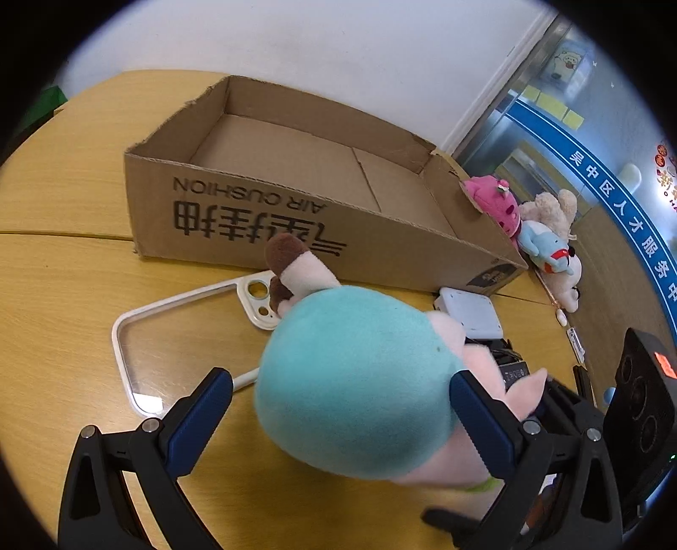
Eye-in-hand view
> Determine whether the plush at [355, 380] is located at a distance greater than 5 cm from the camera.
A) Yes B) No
A
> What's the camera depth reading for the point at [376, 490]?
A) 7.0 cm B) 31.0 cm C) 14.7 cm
C
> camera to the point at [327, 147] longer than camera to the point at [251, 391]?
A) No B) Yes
B
